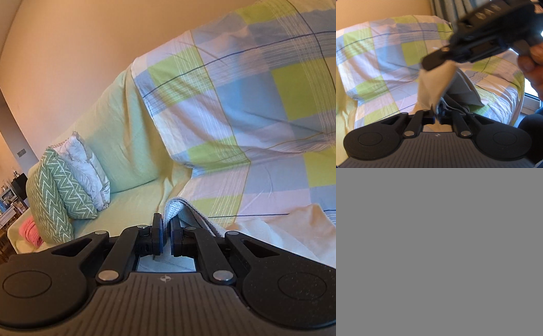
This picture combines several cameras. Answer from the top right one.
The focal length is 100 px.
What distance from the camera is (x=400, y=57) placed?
0.509 m

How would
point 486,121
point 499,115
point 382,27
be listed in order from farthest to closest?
1. point 382,27
2. point 499,115
3. point 486,121

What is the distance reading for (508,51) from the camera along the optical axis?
42.6 cm

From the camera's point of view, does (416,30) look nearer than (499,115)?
No

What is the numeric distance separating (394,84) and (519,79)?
2.310ft

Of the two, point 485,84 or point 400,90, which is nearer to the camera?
point 485,84

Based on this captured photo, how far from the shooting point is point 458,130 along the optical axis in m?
0.061

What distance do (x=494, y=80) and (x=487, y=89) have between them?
0.100 metres

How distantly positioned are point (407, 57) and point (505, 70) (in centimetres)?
57.4

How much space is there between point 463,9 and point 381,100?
833 millimetres

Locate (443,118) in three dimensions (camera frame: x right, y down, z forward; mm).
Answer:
(6, 35, 91)

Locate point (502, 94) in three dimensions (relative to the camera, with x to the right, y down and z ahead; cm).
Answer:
(27.1, 5.2, 34.0)

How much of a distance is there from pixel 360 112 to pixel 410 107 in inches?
10.67

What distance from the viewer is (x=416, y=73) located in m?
0.598

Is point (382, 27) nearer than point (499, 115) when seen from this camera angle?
No

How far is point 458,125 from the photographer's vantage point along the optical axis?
6.8 cm

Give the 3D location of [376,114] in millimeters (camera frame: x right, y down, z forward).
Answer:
(-252, 132, 320)

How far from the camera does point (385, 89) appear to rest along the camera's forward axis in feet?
1.571

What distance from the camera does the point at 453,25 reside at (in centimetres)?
74.7

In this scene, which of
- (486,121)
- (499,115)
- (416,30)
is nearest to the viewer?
(486,121)

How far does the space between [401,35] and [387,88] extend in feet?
1.046

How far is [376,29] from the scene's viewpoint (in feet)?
1.272

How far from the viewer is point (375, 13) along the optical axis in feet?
1.799
